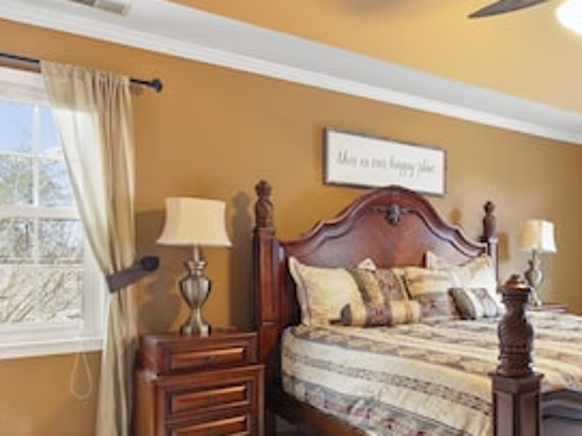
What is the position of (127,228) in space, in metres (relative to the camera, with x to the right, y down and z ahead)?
(-0.89, 0.09, 3.57)

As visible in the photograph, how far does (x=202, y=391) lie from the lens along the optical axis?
10.5 ft

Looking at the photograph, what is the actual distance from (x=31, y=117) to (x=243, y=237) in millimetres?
1374

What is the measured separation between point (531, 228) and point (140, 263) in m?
3.23

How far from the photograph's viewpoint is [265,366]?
11.9ft

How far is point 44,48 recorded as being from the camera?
365 cm

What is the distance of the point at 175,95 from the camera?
3.88 m

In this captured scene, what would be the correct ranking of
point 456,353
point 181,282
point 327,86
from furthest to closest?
point 327,86, point 181,282, point 456,353

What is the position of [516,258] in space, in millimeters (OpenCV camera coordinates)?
(2305, 413, 5099)

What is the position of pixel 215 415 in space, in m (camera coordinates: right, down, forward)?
(-0.39, 1.14, 3.21)

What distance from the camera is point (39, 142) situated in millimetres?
3689

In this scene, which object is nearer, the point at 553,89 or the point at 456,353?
the point at 456,353

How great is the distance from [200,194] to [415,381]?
2192mm

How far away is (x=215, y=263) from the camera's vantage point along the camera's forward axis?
393 cm

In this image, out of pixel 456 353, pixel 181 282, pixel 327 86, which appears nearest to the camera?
pixel 456 353

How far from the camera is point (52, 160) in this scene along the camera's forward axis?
3690mm

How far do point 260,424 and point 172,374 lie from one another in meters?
0.60

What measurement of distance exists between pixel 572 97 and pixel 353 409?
11.9ft

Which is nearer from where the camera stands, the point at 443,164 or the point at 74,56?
the point at 74,56

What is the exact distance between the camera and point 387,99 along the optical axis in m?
4.53

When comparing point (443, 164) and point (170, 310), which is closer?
point (170, 310)

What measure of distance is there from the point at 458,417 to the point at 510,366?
0.37 m

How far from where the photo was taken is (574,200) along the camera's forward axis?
544 centimetres
